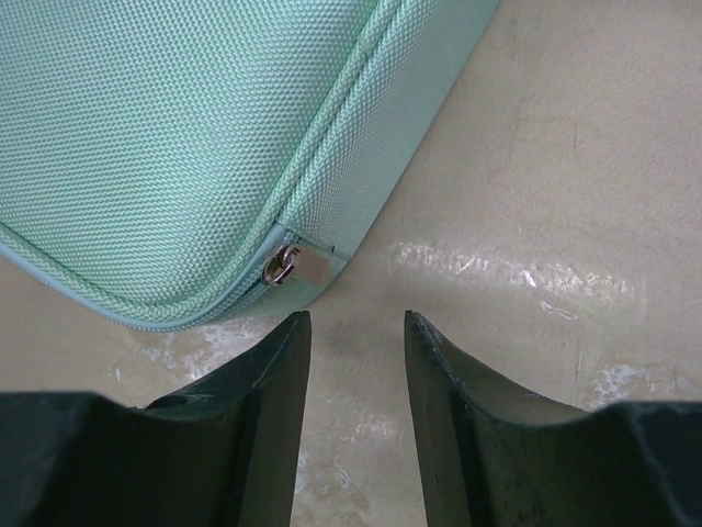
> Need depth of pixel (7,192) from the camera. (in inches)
The camera is 5.1 in from pixel (7,192).
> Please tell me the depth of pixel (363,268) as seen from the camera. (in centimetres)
The depth is 21.0 cm.
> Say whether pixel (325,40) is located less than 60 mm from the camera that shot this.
no
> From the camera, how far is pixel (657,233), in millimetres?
I'd estimate 190 mm.
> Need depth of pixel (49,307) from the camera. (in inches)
Maybe 9.3 in.
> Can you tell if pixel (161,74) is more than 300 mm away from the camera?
no
